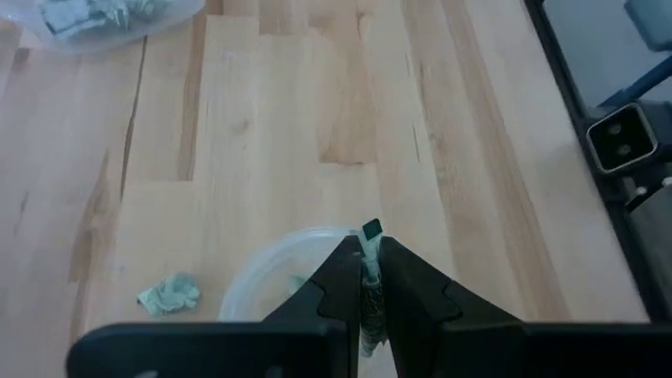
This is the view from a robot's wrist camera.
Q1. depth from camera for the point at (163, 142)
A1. About 266 mm.

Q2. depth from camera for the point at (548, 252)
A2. About 279 mm.

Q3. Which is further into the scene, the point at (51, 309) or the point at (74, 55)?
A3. The point at (74, 55), by depth.

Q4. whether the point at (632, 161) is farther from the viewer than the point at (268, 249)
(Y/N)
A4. Y

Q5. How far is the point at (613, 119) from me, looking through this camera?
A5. Looks like 292 mm.

